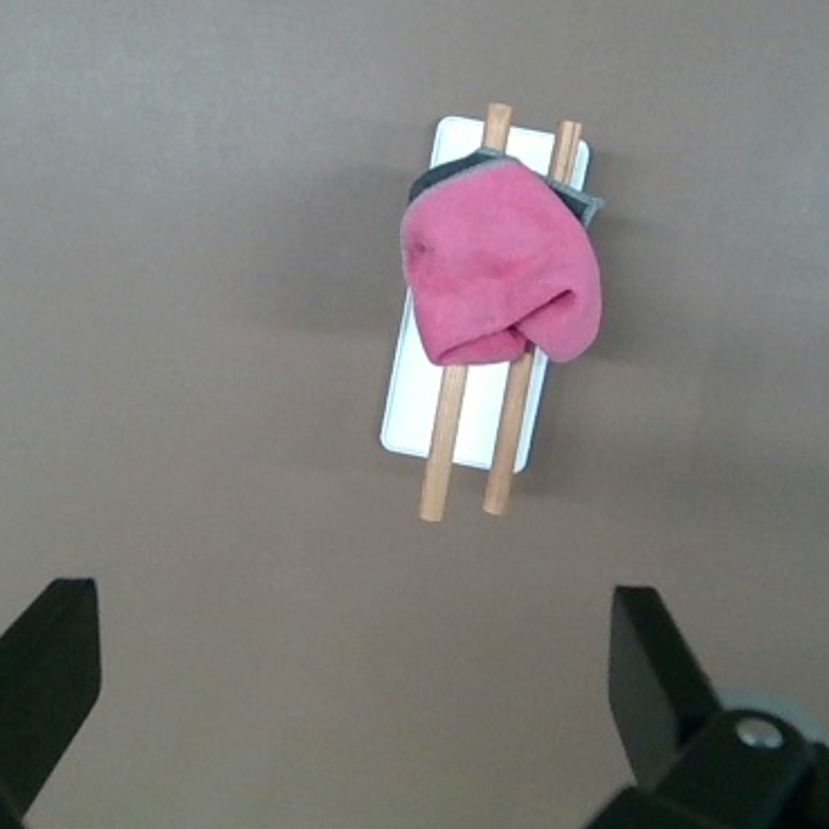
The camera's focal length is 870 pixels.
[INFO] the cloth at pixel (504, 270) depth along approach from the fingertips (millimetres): 295
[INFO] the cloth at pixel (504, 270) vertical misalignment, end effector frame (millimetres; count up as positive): 55
